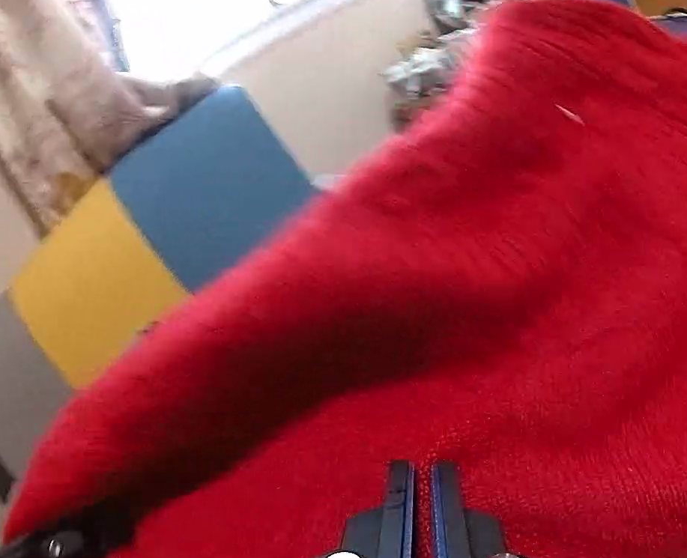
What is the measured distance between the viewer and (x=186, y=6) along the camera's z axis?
1.20 m

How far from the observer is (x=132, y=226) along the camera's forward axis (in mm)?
991

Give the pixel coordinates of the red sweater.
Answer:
[569, 274]

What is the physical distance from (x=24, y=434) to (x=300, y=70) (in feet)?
4.16

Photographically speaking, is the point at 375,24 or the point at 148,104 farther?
the point at 375,24

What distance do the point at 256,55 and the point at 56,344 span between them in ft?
3.15

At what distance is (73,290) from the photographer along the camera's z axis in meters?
0.97

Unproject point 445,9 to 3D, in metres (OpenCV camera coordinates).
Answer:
(0.282, -0.876, 1.270)

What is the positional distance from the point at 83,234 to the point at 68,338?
24.5 centimetres

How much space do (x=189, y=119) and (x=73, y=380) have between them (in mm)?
672

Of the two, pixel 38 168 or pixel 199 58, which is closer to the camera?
pixel 38 168

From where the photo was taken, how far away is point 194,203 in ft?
3.33

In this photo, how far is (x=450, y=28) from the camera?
1.29 m

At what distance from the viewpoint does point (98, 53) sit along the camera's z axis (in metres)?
0.88

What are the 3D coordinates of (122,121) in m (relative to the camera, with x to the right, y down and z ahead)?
(-0.540, -0.391, 0.980)

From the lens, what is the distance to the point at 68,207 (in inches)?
40.06

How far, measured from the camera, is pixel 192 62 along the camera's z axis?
1.26 m
